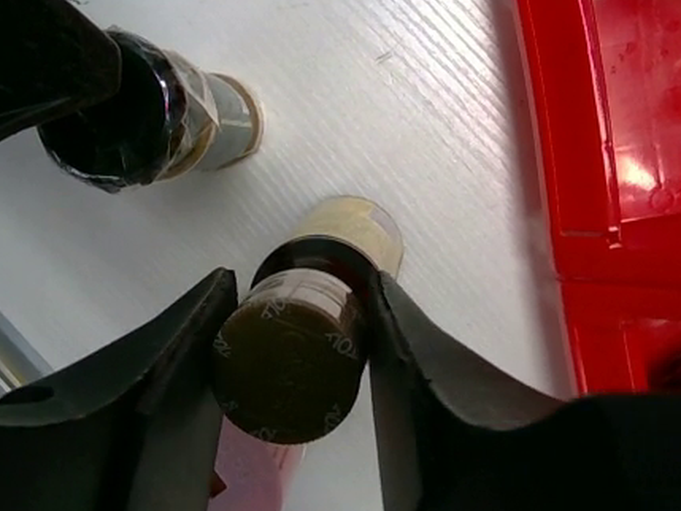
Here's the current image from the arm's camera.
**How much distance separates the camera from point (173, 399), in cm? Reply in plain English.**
About 8.8cm.

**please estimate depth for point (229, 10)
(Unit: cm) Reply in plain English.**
That's 25.0cm.

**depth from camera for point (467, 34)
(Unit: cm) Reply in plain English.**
Estimated at 24.3cm.

